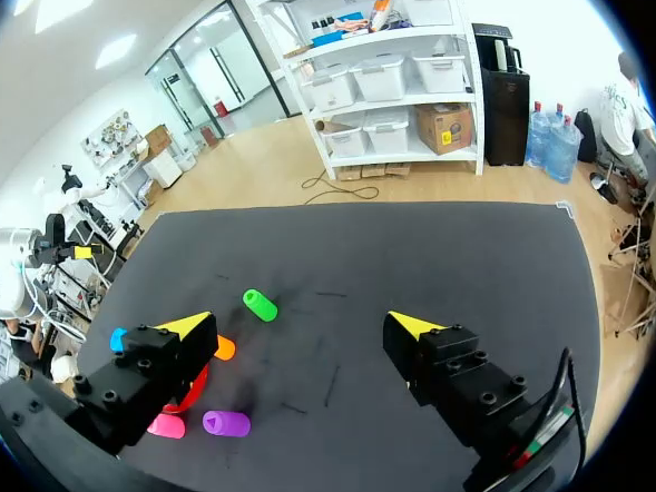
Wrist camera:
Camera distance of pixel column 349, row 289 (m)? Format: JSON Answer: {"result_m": 0.3}
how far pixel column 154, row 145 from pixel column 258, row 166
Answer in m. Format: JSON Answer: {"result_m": 2.2}
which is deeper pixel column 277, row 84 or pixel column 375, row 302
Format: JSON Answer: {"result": "pixel column 277, row 84"}
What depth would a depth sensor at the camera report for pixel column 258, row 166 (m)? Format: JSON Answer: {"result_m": 2.3}
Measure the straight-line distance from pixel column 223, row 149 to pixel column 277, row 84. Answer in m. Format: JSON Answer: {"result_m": 1.4}
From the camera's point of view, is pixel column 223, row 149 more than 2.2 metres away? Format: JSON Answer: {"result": true}
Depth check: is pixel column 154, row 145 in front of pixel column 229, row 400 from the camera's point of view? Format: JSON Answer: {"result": false}
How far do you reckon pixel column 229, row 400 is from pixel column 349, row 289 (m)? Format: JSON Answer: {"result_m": 0.2}
